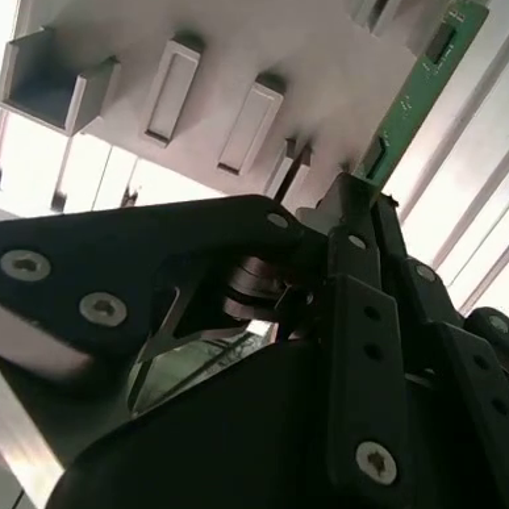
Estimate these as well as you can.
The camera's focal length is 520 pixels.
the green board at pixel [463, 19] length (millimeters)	61
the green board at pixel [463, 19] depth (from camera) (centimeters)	15.7
